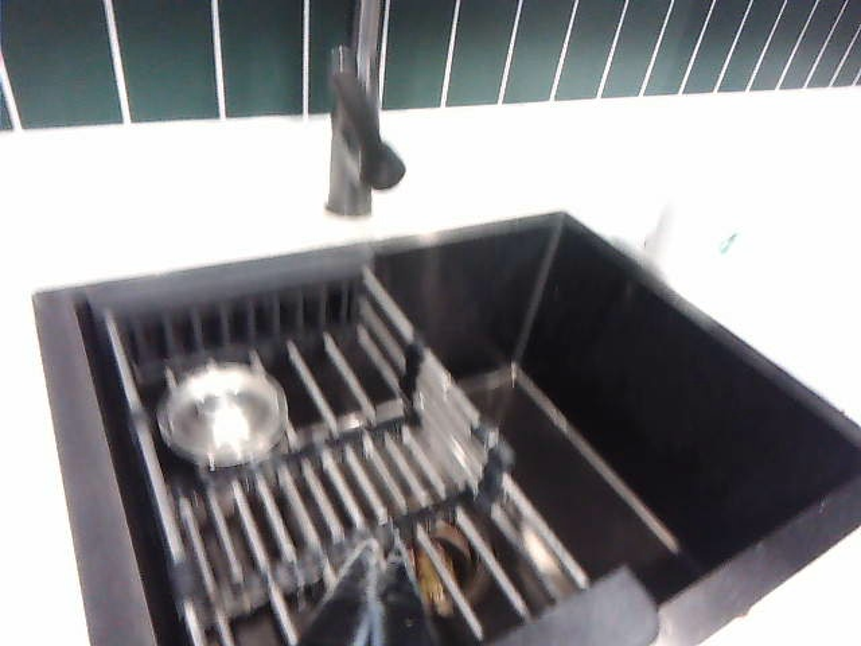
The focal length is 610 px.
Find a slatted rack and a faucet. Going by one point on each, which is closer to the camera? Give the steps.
Slatted rack: pixel (261, 534), depth ≈ 38.9 cm
Faucet: pixel (363, 162), depth ≈ 47.5 cm
Depths: 38.9 < 47.5
Closer to the camera: slatted rack
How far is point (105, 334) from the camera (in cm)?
41.1
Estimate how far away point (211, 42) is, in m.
0.499
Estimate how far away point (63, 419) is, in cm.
34.0
